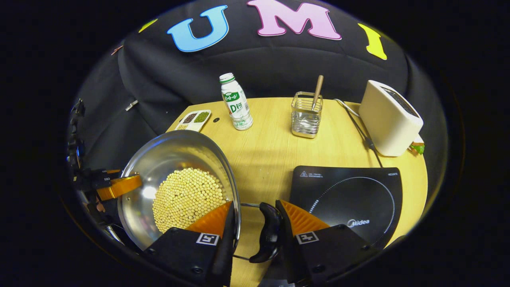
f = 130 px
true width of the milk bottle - 2.4 inches.
